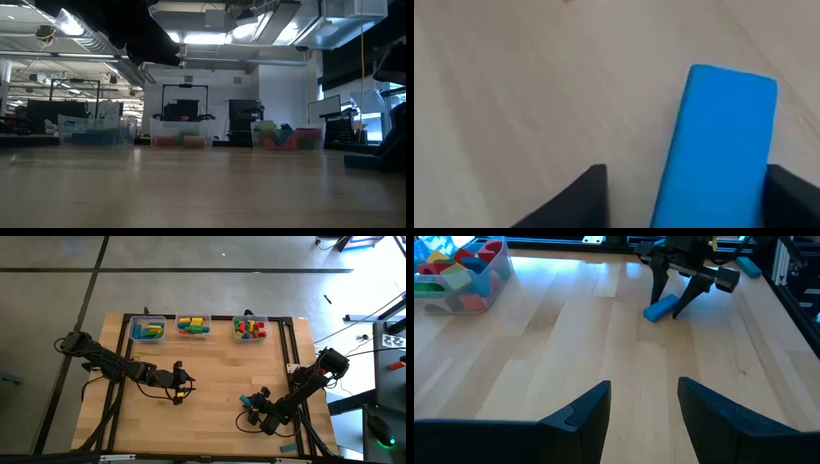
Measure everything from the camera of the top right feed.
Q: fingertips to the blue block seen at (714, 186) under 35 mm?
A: yes
